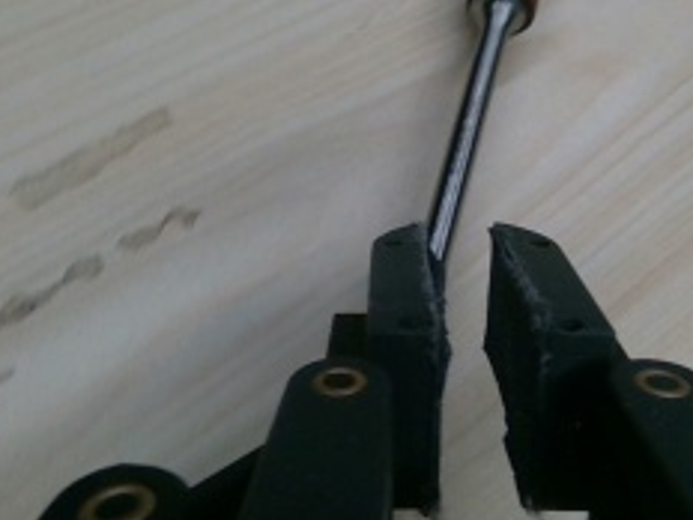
Question: Quick check: how far is the surface at [345, 419] from the metal shaft at [458, 156]? Use millimetres. No need to be exact.
Answer: 85

Question: Tell me if the surface at [449, 470] is farther away than the surface at [458, 58]. (yes/no)
Answer: no

